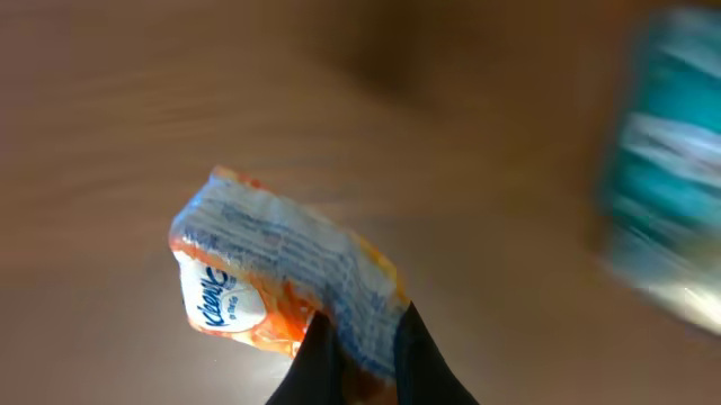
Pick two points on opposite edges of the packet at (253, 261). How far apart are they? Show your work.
Actual size ≈ 6.0 cm
Opposite edges: (169, 237), (408, 305)
Apparent size = √((408 - 169)² + (305 - 237)²) = 248 px
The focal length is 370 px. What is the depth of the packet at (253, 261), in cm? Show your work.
Depth = focal length × actual size / apparent size = 370 × 6.0 / 248 = 9.0 cm
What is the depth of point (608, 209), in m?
0.277
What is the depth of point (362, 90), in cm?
25.8
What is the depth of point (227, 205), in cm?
9.1
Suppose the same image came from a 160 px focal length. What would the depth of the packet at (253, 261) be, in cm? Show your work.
Depth = focal length × actual size / apparent size = 160 × 6.0 / 248 = 3.9 cm
